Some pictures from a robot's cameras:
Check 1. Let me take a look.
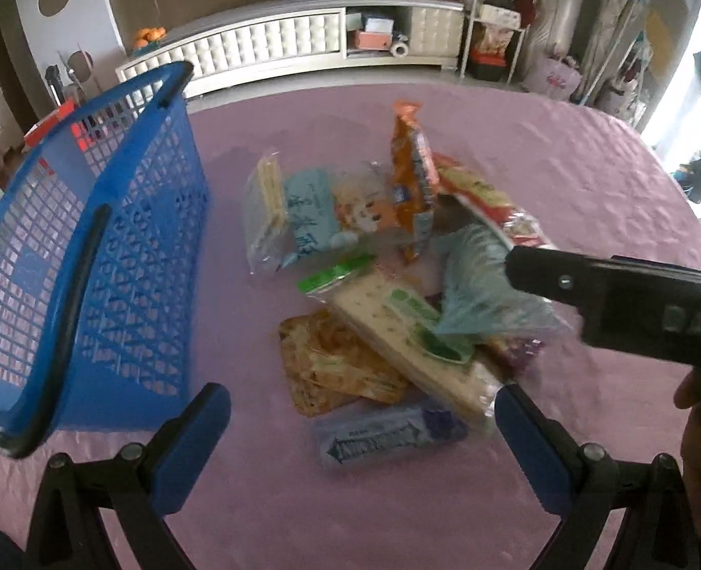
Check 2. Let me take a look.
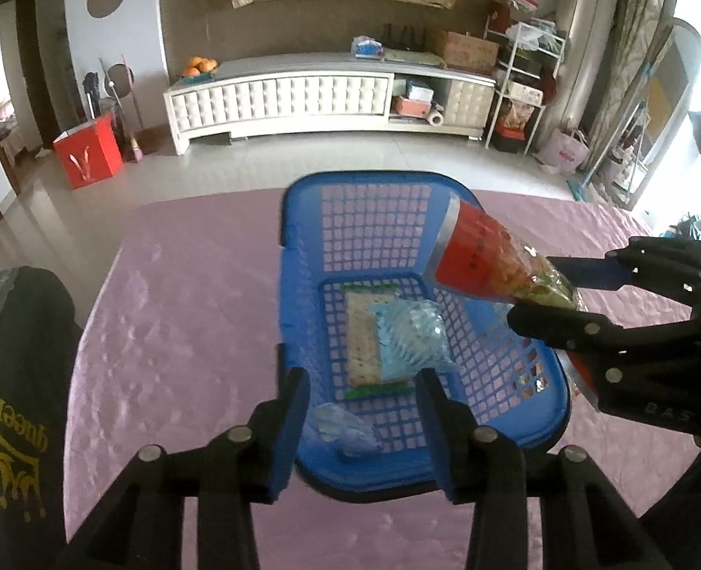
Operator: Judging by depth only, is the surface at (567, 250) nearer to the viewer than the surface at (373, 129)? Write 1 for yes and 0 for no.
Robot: 1
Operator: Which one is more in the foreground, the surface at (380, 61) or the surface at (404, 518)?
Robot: Checking the surface at (380, 61) against the surface at (404, 518), the one with less depth is the surface at (404, 518).
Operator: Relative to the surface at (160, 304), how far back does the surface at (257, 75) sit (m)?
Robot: The surface at (257, 75) sits deeper in the scene than the surface at (160, 304), by 0.831 m.
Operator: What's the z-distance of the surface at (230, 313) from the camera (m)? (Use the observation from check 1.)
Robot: The picture puts the surface at (230, 313) at a depth of 0.200 m.
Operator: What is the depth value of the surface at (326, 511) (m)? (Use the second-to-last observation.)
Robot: The picture puts the surface at (326, 511) at a depth of 0.139 m.
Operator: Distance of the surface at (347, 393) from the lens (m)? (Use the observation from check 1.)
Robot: From the lens, the surface at (347, 393) is about 0.168 m away.
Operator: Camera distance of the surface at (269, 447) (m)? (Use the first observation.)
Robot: Measured from the camera, the surface at (269, 447) is 0.158 m away.
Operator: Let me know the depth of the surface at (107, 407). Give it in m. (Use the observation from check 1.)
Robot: From where the picture was taken, the surface at (107, 407) is about 0.094 m away.
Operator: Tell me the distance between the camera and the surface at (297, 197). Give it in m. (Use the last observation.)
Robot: The distance between the lens and the surface at (297, 197) is 0.261 m.
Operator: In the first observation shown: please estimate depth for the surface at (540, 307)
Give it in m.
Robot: The distance from the camera to the surface at (540, 307) is 0.152 m.
